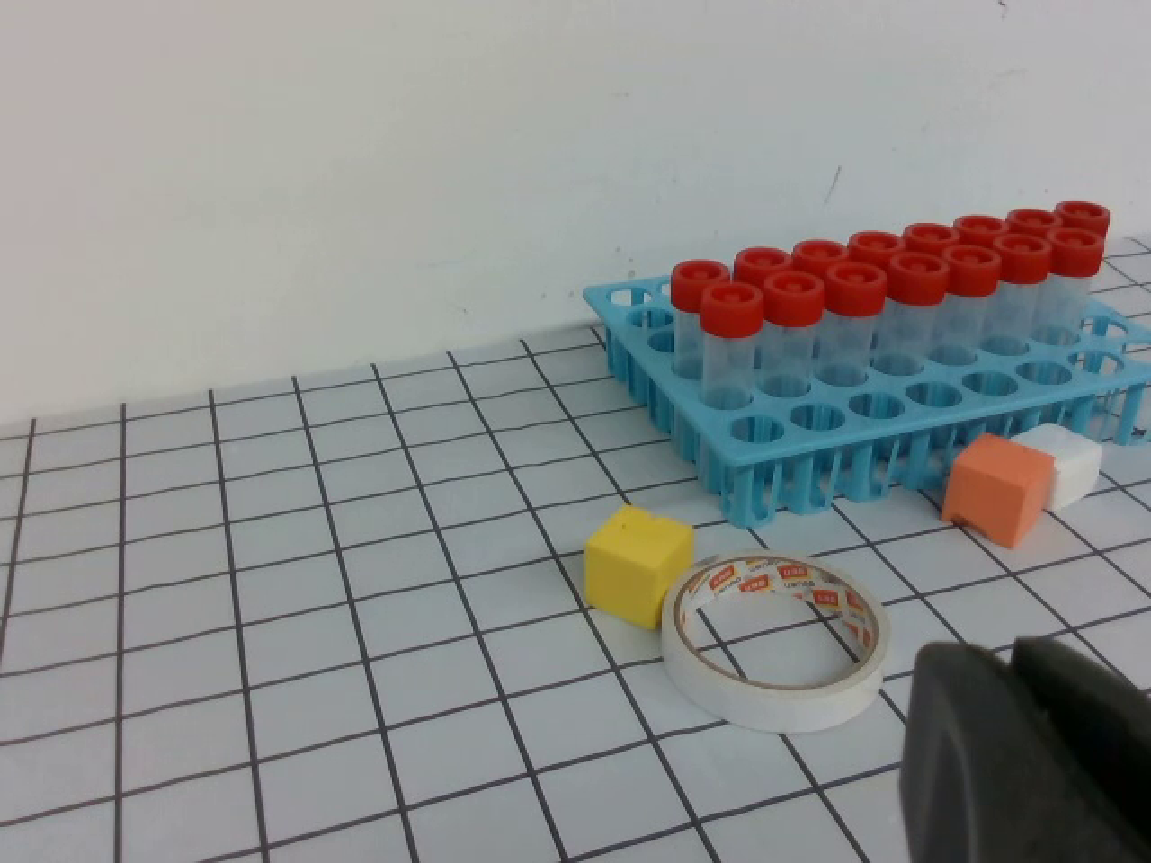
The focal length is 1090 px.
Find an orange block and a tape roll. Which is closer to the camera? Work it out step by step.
Orange block: at (1000, 480), depth ≈ 50.6 cm
Tape roll: at (758, 705), depth ≈ 42.0 cm
Comparison: 42.0 < 50.6
Closer: tape roll
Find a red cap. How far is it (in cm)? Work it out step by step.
Location: (856, 286)
Edges: (826, 290), (885, 290)
Size in pixels = 885 - 826 = 59 px
Actual size ≈ 2.7 cm
Distance from the camera = focal length · actual size / size in pixels = 1090 · 2.7 / 59 = 49.9 cm
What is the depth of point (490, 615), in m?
0.479
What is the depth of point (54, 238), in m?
0.575
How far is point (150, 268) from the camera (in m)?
0.600
